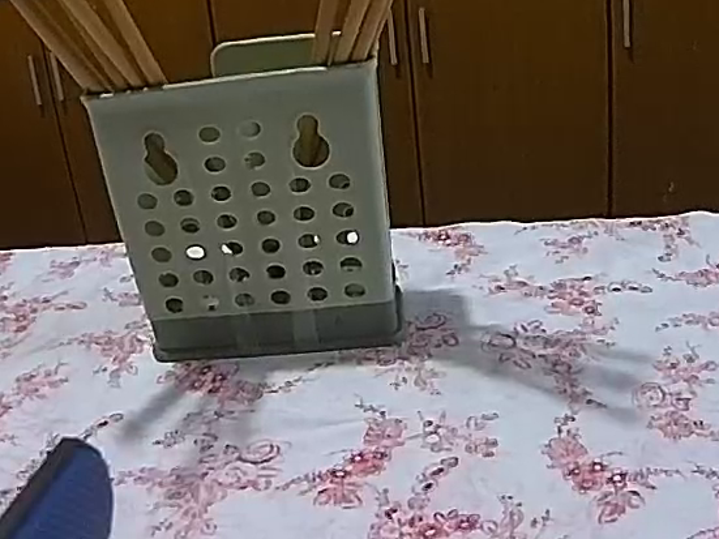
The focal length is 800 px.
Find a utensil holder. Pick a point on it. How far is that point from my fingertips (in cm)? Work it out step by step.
Where the fingertips would meet: pixel (449, 445), depth ≈ 12.9 cm
Utensil holder: pixel (249, 195), depth ≈ 35.0 cm
Forward = object depth - fingertip depth = 35.0 - 12.9 = 22.1 cm
Right of the fingertips ≈ -8.7 cm
Down from the fingertips ≈ -5.0 cm
Distance = sqrt(forward^2 + right^2 + down^2) = sqrt(22.1^2 + (-8.7)^2 + (-5.0)^2) = 24.3 cm
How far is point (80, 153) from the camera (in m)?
1.565
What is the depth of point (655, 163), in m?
1.558
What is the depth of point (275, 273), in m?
0.372
